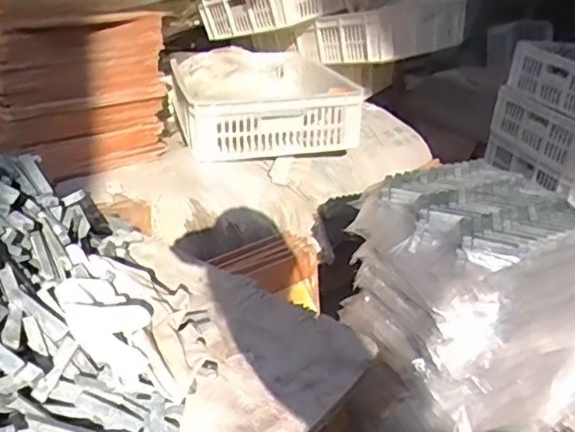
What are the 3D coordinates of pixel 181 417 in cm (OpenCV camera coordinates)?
(-9.9, 18.8, 55.9)

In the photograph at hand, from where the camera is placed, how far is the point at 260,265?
1.124 metres

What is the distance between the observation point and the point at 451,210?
34.57 inches

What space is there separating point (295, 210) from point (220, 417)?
2.281ft

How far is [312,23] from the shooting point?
1.519 meters

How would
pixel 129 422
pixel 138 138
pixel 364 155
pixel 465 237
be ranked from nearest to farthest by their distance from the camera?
pixel 129 422 → pixel 465 237 → pixel 138 138 → pixel 364 155

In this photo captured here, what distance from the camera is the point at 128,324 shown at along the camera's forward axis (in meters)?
0.537

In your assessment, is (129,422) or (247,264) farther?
(247,264)

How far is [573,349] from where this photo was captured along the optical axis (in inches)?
39.90

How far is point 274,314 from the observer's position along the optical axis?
0.729 metres

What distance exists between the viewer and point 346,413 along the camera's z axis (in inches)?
40.45

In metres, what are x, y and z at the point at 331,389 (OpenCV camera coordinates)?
(0.046, 0.178, 0.618)

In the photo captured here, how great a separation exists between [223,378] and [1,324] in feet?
0.729

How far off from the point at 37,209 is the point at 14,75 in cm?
45.4

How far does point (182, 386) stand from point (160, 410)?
0.030m

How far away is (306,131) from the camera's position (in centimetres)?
126.1

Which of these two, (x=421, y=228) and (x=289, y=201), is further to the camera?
(x=289, y=201)

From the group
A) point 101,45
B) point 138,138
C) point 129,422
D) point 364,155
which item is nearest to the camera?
point 129,422

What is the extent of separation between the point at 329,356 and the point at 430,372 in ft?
1.017

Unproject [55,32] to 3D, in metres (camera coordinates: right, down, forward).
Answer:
(-0.380, -0.301, 0.985)

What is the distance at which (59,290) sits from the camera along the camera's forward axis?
577mm

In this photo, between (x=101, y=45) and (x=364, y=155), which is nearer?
(x=101, y=45)

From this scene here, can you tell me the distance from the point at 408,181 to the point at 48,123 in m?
0.620
